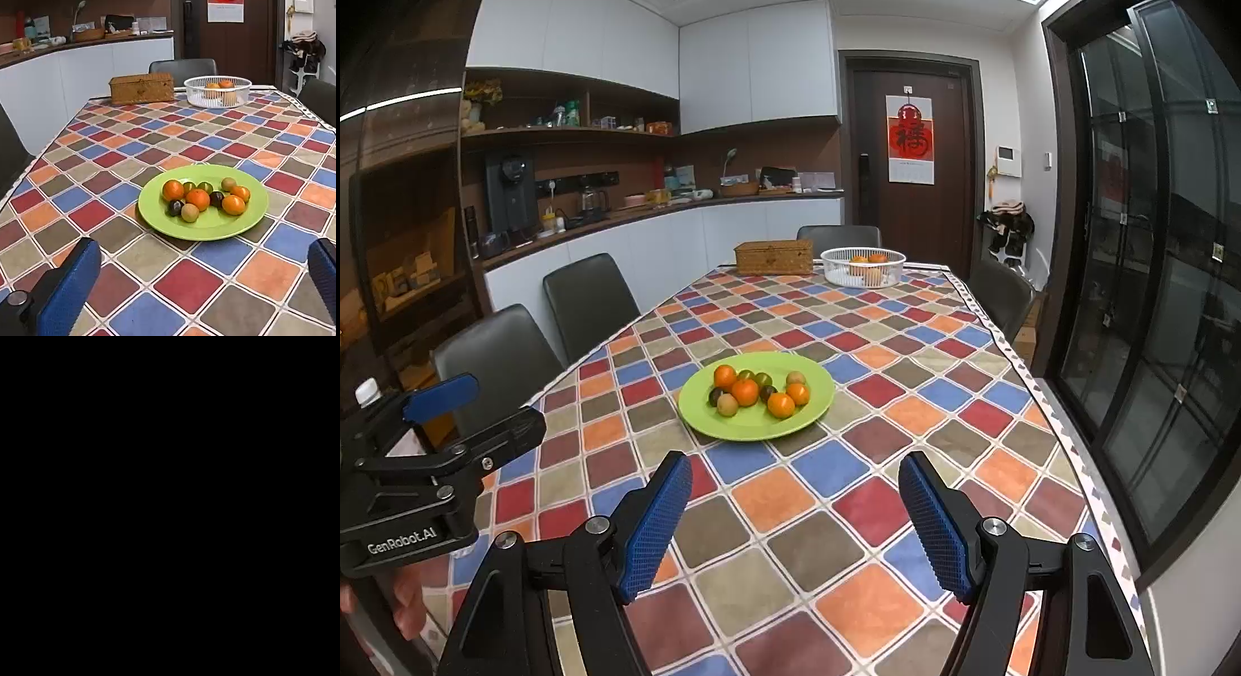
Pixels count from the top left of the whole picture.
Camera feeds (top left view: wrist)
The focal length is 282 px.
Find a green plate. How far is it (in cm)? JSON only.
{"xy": [208, 225], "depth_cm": 43.6}
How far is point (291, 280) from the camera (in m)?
0.334
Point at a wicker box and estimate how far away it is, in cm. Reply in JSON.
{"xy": [140, 87], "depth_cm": 105.8}
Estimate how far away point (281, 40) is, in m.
2.280
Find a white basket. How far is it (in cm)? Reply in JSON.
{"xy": [218, 97], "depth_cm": 96.6}
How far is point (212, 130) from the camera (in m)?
0.811
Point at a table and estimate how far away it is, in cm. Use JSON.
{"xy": [235, 309], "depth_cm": 30.0}
